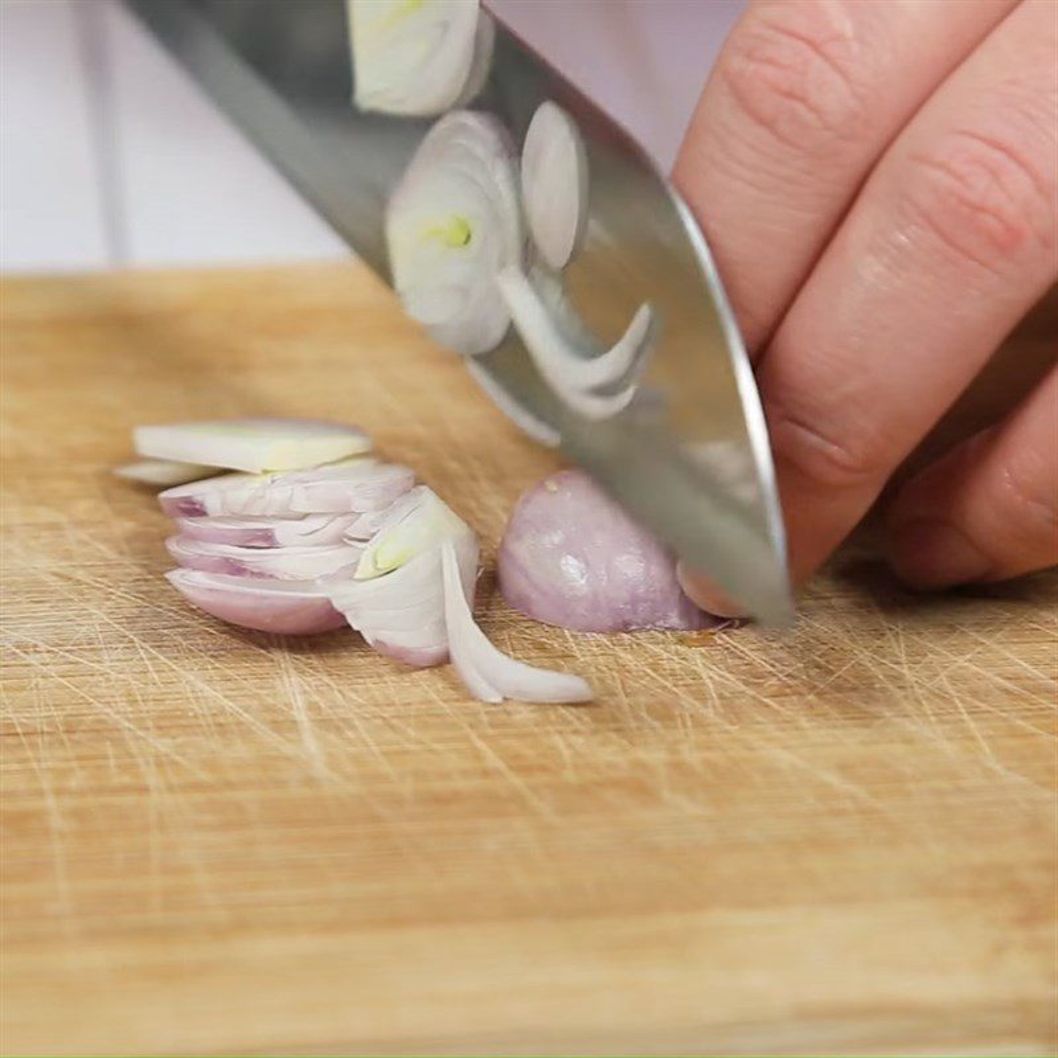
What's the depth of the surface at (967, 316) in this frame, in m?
0.263 m
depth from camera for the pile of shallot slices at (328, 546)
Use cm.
28.5 cm
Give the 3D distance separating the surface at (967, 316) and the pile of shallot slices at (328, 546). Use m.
0.089 m
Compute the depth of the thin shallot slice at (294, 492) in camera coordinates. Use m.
0.289 m
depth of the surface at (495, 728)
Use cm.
26.9 cm
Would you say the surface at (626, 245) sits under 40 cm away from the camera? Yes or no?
yes
